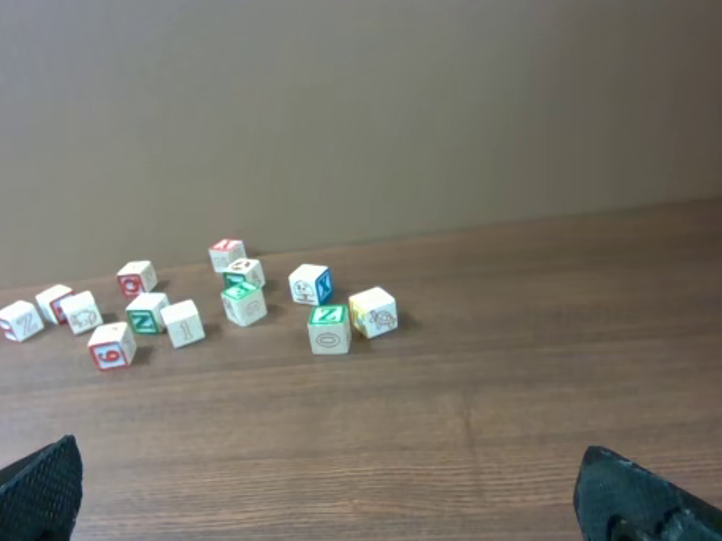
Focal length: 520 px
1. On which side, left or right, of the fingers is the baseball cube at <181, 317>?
Left.
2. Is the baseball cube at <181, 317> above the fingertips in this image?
Yes.
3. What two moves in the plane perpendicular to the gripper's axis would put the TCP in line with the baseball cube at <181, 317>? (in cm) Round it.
Left: 14 cm; down: 15 cm.
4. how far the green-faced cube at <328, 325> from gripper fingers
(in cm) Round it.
About 33 cm.
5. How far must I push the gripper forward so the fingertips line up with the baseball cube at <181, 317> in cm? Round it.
About 34 cm.
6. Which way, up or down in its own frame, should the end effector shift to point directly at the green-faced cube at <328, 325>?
Down.
